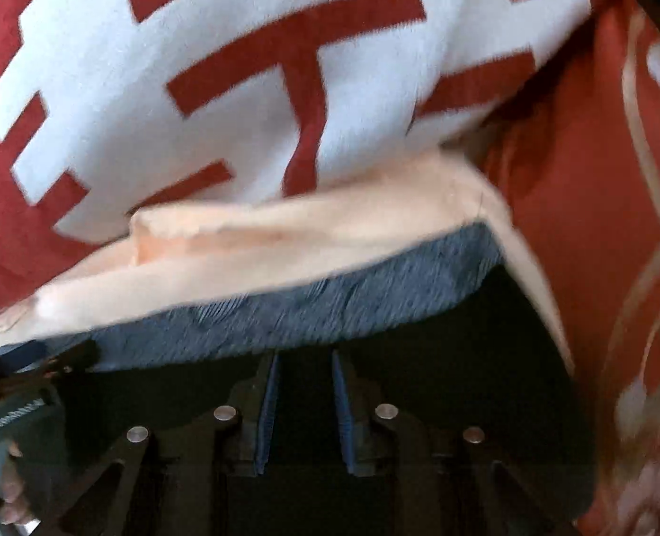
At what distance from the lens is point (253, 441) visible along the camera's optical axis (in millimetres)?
70

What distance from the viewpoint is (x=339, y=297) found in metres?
0.143

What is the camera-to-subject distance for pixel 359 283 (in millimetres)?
144

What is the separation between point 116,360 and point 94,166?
0.117 metres

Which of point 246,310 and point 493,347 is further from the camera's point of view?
point 246,310

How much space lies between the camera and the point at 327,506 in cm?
8.7

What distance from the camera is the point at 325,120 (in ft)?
0.412

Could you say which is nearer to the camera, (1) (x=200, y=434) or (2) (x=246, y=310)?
(1) (x=200, y=434)

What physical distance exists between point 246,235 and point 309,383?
0.280 feet

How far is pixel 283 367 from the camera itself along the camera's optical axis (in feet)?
0.422

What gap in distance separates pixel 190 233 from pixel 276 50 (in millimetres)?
111

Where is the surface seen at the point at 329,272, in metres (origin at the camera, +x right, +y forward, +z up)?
(0.000, 0.148, -0.002)

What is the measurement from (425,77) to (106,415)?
9.25 inches

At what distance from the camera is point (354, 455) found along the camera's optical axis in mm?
68

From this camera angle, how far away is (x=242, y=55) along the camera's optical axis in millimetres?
94

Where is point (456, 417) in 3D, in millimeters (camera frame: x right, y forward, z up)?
(54, 104, -62)

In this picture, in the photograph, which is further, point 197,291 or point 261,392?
point 197,291

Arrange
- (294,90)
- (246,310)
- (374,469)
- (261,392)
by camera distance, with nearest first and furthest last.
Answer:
(374,469), (261,392), (294,90), (246,310)

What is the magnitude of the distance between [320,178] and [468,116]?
0.088 m

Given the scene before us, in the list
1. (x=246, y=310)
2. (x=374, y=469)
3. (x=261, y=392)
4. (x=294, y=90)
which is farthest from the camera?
(x=246, y=310)

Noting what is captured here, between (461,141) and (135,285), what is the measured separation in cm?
22.2

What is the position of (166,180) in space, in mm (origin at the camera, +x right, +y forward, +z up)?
(-87, 137, 49)

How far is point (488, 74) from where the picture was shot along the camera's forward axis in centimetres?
10.5
